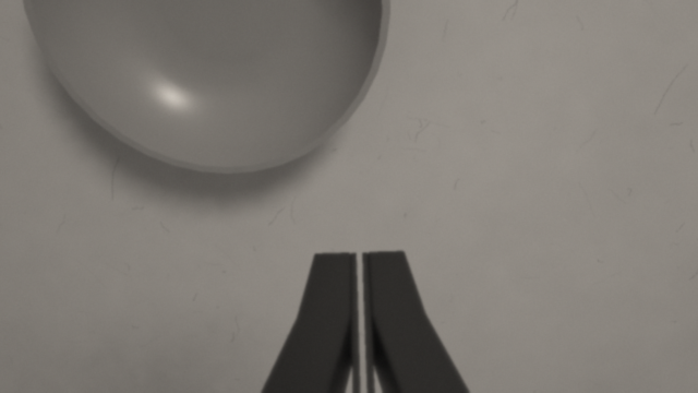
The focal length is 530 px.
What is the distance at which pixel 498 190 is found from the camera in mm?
265

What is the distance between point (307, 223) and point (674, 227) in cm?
19.3

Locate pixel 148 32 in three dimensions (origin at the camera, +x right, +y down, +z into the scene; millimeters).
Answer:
(-83, -68, 220)

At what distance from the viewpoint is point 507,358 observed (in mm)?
323

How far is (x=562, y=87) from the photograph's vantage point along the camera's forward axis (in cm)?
23.9

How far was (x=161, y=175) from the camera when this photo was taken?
0.844 feet

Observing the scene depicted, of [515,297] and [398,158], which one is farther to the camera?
[515,297]

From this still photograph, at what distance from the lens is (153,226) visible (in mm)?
272

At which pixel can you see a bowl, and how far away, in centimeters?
(215, 72), 22.9 centimeters

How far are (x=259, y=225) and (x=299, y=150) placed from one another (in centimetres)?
7.0

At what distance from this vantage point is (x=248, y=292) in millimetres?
294

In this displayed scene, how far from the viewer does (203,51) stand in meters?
0.224

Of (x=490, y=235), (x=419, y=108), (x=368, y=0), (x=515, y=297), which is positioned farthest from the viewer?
(x=515, y=297)

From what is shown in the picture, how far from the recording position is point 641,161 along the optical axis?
258mm

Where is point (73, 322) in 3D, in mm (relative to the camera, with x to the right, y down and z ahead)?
(-158, 72, 303)

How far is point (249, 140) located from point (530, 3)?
13.2cm

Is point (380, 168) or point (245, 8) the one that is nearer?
point (245, 8)

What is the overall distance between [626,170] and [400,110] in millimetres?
118
